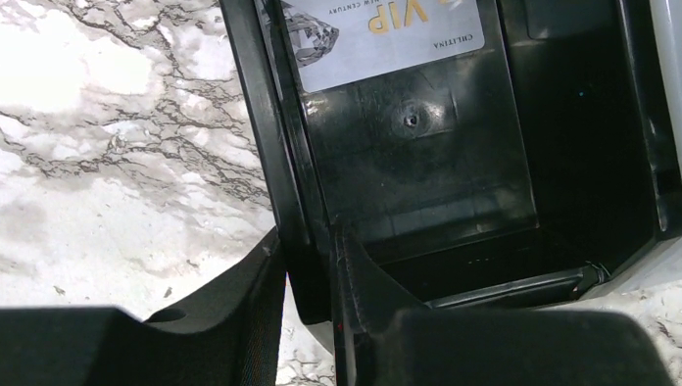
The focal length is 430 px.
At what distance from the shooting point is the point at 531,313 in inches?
1.35

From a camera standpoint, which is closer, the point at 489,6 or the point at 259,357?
the point at 259,357

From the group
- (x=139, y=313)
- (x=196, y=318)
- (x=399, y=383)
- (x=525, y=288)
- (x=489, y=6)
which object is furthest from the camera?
(x=139, y=313)

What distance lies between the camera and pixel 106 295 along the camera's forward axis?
0.21 m

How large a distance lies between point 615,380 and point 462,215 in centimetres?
17.8

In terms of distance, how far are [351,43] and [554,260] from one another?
0.13 metres

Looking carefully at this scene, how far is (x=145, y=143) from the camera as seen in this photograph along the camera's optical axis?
201mm

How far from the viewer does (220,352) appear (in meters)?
0.05

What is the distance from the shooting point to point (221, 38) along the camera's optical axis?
0.20 m

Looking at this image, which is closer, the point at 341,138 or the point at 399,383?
the point at 399,383

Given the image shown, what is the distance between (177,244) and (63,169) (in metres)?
0.07

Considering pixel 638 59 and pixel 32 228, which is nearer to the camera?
pixel 638 59

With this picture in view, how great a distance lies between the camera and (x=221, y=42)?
195 millimetres

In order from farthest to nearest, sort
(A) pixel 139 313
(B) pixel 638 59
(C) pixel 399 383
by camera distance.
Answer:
1. (A) pixel 139 313
2. (B) pixel 638 59
3. (C) pixel 399 383

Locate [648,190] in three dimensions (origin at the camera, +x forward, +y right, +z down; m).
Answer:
(0.132, 0.094, -0.001)

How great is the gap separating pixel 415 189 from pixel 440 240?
28mm

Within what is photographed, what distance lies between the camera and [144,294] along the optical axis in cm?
21.1

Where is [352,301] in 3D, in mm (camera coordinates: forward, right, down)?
(82, 2, 21)

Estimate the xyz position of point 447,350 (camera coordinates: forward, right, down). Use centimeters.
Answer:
(3.2, 0.8, 1.2)

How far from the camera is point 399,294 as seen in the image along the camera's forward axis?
0.09 meters

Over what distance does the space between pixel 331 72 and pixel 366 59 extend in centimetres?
1.7

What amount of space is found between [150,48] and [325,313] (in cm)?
14.8

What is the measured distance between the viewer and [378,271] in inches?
3.93
